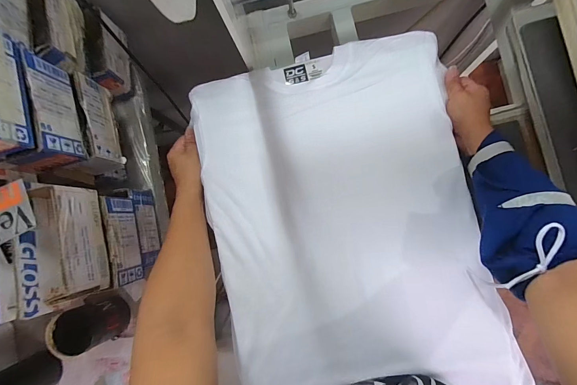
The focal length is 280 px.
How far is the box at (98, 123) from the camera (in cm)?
49.6
